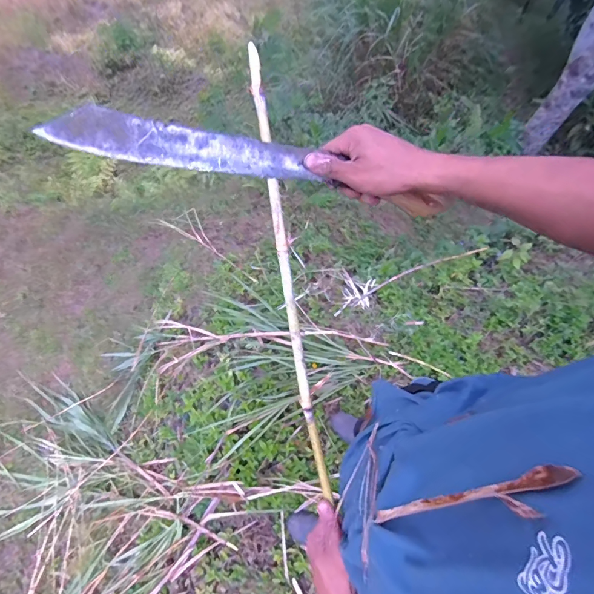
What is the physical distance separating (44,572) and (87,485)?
511 mm

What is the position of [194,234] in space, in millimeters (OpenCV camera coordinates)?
(-700, -428, 2619)

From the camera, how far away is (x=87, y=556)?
1.782m

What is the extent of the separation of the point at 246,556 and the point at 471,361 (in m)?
1.096

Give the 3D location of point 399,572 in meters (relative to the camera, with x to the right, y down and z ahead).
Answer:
(0.087, 0.235, 0.336)

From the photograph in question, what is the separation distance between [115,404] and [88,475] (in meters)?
0.414

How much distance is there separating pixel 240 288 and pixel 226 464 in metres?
0.887

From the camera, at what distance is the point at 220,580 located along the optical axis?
1.333 meters

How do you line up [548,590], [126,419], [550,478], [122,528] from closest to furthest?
[548,590]
[550,478]
[122,528]
[126,419]

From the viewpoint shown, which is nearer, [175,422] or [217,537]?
[217,537]

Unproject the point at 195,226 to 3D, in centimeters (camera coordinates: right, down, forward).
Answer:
(-70.1, -49.0, 267.0)

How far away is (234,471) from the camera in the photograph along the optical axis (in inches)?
53.14

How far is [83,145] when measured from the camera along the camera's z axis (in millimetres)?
390

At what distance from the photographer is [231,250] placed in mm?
2358

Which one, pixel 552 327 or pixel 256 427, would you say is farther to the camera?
pixel 552 327

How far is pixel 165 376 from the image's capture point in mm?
1957

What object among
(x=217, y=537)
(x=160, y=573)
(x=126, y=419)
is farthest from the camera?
(x=126, y=419)

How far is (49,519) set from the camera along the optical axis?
225.3cm

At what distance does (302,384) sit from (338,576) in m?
0.228

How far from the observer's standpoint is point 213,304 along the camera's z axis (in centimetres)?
200.2

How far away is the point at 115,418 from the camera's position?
2277 mm

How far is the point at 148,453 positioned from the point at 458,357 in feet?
4.854

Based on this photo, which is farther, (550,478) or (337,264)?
(337,264)
